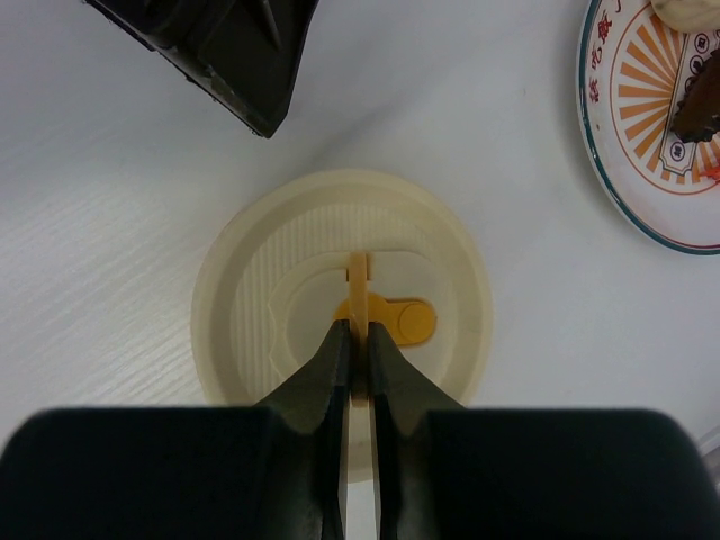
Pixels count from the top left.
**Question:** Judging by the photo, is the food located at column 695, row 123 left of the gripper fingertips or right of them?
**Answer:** Right.

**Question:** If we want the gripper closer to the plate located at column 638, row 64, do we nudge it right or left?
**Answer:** Right.

